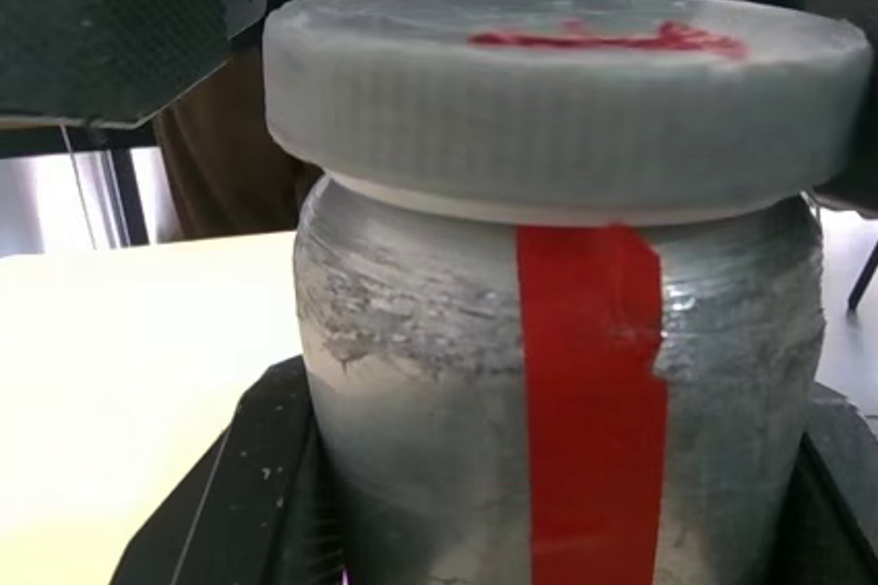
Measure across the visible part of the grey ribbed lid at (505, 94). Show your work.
True span ≈ 4.4 cm
Endpoints: (266, 77), (853, 119)
Span in the image = √((853 - 266)² + (119 - 77)²) = 589 px
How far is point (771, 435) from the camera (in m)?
0.064
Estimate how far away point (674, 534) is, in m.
0.064
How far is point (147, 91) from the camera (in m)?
0.081
